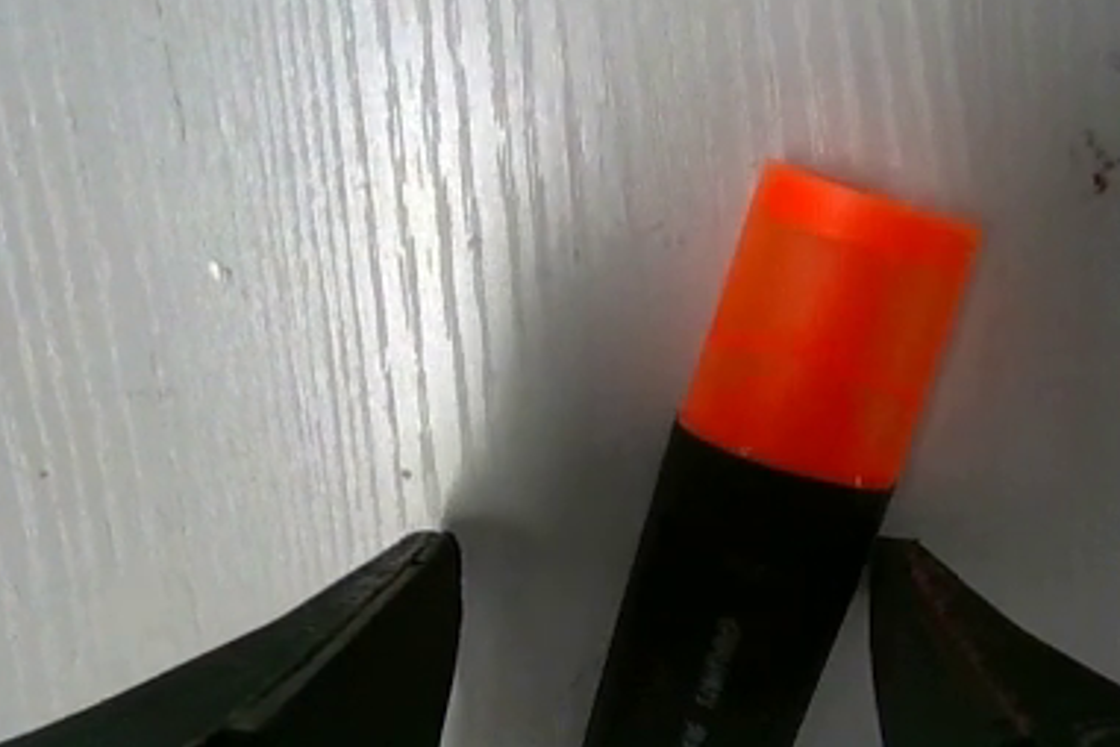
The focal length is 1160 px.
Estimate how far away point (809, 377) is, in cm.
13.1
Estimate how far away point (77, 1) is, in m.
0.14
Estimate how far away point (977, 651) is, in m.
0.10
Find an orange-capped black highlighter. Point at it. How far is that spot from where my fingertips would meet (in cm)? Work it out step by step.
Where the fingertips would meet: pixel (659, 565), depth ≈ 14.9 cm
Orange-capped black highlighter: pixel (827, 322), depth ≈ 12.9 cm
Ahead = object depth - fingertip depth = 12.9 - 14.9 = -2.0 cm
Right of the fingertips ≈ 1.9 cm
Down from the fingertips ≈ -2.9 cm
Distance = √(ahead² + right² + down²) = √((-2.0)² + 1.9² + (-2.9)²) = 4.0 cm
